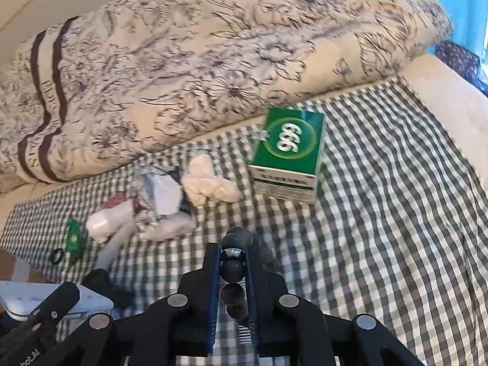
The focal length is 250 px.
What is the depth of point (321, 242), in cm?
27.4
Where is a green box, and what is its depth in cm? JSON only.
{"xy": [283, 168], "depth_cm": 26.8}
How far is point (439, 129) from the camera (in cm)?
29.3
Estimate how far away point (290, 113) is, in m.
0.30
